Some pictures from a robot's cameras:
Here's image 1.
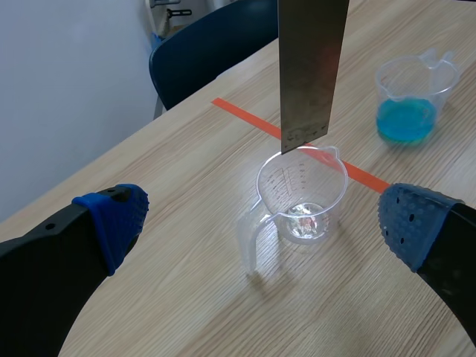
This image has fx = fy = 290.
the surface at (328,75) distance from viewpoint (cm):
23.9
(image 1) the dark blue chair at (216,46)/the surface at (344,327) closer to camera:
surface at (344,327)
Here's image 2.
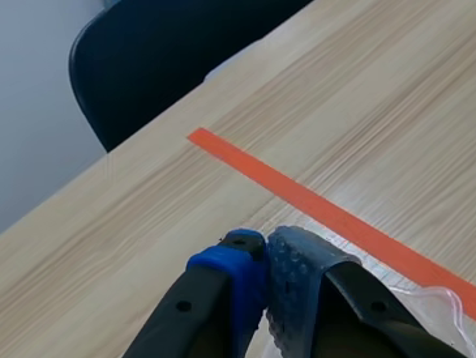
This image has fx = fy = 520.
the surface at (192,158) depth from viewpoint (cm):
49.0
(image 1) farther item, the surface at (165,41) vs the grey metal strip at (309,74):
surface at (165,41)
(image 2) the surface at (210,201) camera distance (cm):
44.0
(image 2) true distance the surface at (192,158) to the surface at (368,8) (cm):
26.7
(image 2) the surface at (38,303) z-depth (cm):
41.5
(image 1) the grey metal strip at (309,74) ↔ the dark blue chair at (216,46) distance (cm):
55.4
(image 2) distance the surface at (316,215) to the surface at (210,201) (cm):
9.6
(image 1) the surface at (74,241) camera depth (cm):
7.8
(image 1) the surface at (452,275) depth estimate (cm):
7.7
